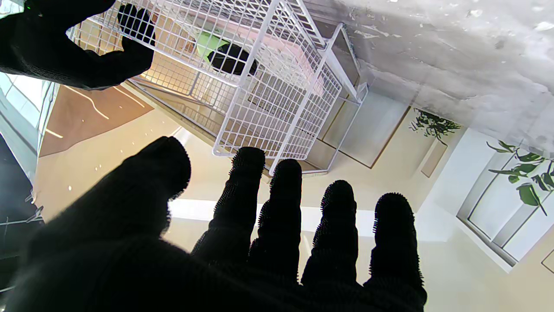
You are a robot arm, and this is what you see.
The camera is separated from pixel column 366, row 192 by 17.9 inches.
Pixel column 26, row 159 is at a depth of 50.6 inches.
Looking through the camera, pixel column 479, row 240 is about 16.2 inches away.
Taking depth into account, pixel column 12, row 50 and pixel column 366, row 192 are 20.0 inches apart.
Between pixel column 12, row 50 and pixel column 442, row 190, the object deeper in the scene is pixel column 442, row 190.
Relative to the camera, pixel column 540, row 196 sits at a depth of 15.2 inches.
